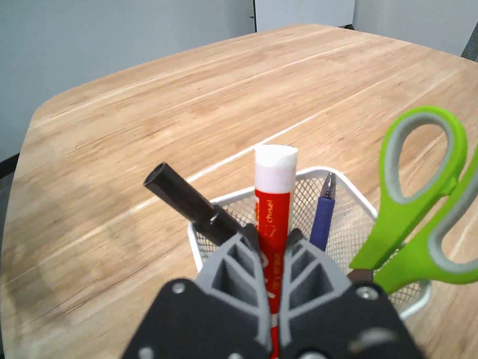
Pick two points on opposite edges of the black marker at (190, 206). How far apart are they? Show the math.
Actual span ≈ 1.4 cm
Endpoints: (183, 216), (201, 194)
Apparent span = √((201 - 183)² + (216 - 194)²) = 28 px
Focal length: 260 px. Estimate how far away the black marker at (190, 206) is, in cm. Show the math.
Depth = focal length × actual span / apparent span = 260 × 1.4 / 28 = 13.0 cm
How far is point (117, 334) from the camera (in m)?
0.184
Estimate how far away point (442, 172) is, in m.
0.102
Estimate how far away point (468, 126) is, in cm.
39.2
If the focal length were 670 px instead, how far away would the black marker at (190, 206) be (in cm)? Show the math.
Depth = focal length × actual span / apparent span = 670 × 1.4 / 28 = 33.5 cm
